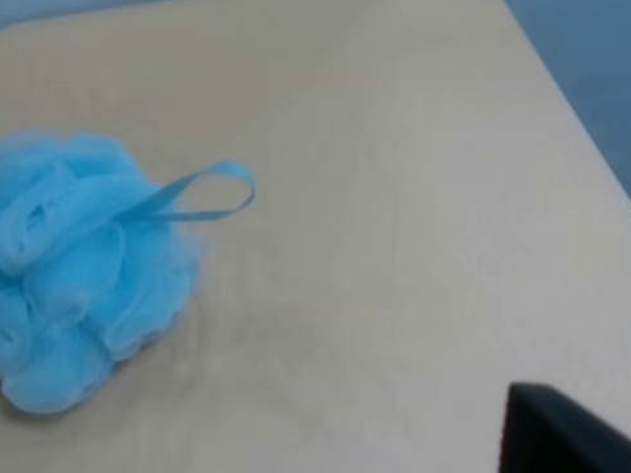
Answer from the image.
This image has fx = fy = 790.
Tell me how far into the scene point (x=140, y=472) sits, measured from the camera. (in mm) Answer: 395 mm.
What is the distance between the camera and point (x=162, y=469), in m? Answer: 0.395 m.
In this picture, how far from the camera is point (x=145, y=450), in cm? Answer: 40.2 cm.
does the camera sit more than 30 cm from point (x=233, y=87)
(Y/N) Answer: Y.
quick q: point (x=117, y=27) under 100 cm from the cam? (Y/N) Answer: Y.
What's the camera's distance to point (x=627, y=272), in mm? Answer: 477 mm.
